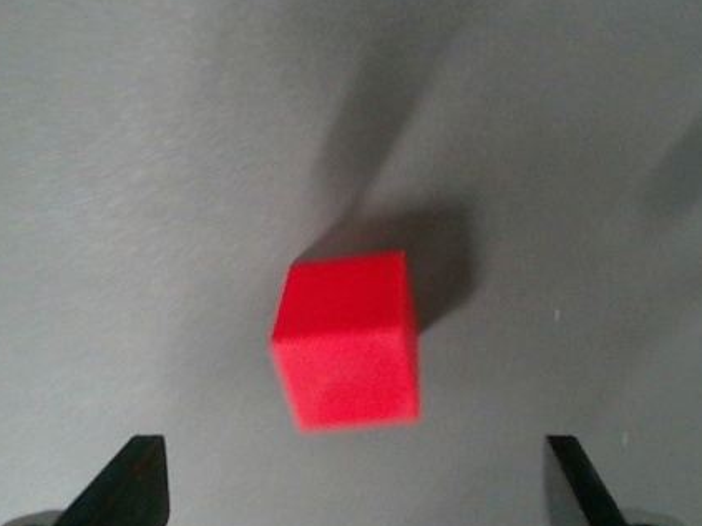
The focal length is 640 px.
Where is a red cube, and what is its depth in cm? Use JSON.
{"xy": [347, 339], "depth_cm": 16.2}
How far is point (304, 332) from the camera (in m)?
0.165
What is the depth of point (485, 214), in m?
0.185
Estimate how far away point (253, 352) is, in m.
0.217
